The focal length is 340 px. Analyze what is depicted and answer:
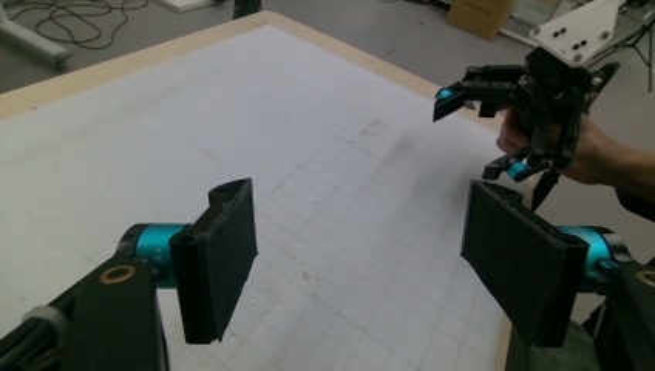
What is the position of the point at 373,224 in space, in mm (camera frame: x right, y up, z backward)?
(48, -41, -341)

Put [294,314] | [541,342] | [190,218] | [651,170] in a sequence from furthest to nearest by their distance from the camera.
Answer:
[651,170] → [190,218] → [294,314] → [541,342]

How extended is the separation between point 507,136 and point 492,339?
22.2 centimetres

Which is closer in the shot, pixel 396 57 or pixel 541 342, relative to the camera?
pixel 541 342

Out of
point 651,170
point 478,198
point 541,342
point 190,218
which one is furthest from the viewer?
point 651,170

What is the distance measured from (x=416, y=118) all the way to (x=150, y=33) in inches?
69.48

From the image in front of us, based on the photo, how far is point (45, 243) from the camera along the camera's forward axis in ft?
0.844

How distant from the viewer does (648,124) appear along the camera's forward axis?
2.225m

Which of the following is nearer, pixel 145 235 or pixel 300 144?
pixel 145 235

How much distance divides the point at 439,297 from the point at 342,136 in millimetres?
228

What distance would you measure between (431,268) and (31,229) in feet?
1.118

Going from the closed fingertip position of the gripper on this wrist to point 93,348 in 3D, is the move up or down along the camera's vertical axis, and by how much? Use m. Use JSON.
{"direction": "down", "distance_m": 0.017}

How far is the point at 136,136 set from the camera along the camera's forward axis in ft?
1.168

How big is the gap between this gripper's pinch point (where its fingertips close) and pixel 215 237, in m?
0.053

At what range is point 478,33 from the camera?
2.827m

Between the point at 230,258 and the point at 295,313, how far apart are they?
0.646 ft

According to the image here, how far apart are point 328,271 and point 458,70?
2.267 m

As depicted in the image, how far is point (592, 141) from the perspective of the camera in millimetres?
345

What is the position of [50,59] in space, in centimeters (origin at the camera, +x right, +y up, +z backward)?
(-114.1, 51.6, -137.2)

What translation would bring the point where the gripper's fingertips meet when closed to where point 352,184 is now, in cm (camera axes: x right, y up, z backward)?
(2.0, 0.6, -26.5)

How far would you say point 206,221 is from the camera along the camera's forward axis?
0.248ft

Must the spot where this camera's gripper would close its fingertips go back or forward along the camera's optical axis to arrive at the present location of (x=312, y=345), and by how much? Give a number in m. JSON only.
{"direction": "forward", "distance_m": 0.132}

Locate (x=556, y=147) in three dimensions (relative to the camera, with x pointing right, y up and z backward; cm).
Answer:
(20.7, 3.3, -29.7)

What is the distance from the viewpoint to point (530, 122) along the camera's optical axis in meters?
0.336

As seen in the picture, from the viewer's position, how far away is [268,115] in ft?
1.421

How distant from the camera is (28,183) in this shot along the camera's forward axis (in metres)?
0.290
